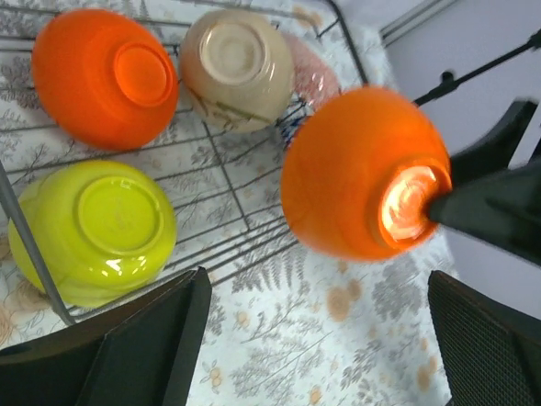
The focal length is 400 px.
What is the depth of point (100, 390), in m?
0.076
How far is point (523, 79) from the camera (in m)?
0.723
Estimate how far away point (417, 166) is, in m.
0.213
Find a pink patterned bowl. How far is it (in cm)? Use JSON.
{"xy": [316, 78], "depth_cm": 42.8}
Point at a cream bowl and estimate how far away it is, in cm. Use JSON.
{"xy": [237, 56], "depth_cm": 34.6}
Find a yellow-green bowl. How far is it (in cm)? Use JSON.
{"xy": [95, 230], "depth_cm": 26.2}
